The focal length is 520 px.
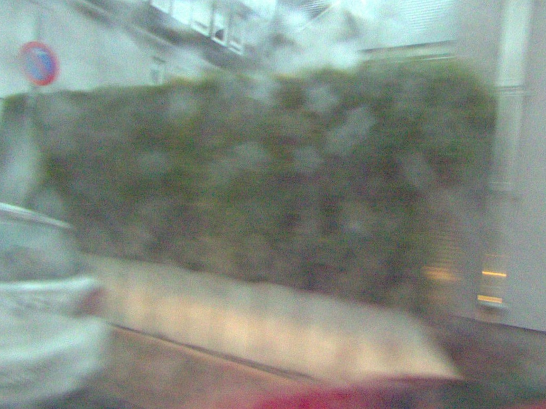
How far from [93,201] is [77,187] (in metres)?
0.36

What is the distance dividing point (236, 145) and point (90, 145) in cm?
227

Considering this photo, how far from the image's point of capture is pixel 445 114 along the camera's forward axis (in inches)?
164

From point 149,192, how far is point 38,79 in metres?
2.81

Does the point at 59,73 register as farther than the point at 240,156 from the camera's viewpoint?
Yes

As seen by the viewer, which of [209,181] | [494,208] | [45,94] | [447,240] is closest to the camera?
[447,240]

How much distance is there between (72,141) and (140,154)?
4.17 ft

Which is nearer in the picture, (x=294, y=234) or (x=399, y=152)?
(x=399, y=152)

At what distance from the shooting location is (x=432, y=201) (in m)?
4.19

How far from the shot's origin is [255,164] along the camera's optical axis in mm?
5016

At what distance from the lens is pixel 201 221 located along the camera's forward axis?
549cm

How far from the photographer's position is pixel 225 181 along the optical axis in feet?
17.1

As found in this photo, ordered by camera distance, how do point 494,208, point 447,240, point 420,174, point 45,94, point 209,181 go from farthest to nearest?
1. point 45,94
2. point 209,181
3. point 494,208
4. point 447,240
5. point 420,174

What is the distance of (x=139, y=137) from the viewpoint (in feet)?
19.4

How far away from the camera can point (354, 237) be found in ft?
14.7

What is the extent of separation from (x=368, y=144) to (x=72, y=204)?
4070mm

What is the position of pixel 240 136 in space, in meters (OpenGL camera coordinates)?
(-0.31, 0.64, -5.15)

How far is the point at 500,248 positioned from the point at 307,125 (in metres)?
2.14

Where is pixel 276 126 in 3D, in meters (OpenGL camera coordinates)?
(0.03, 0.70, -4.91)

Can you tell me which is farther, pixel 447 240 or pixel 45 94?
pixel 45 94

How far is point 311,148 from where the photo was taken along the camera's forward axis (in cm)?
468

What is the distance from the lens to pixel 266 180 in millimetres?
4968

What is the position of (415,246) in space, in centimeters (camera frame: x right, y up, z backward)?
(116, -33, -417)
